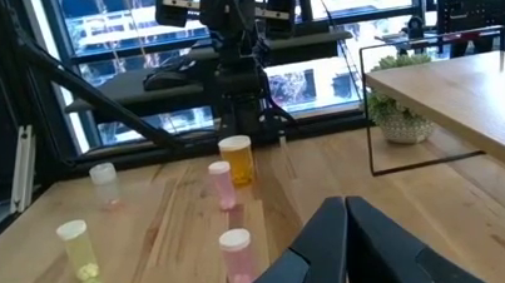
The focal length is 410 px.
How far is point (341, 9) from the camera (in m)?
3.508
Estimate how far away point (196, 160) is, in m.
0.727
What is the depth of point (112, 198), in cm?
58.2
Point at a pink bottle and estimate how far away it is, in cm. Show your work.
Location: (219, 168)
Endpoints: (217, 161), (227, 209)
Size in the image = √((227 − 217)² + (209 − 161)²) = 49 px
Real size ≈ 6.8 cm
Depth = focal length × real size ÷ size in the image = 410 × 6.8 ÷ 49 = 56.9 cm
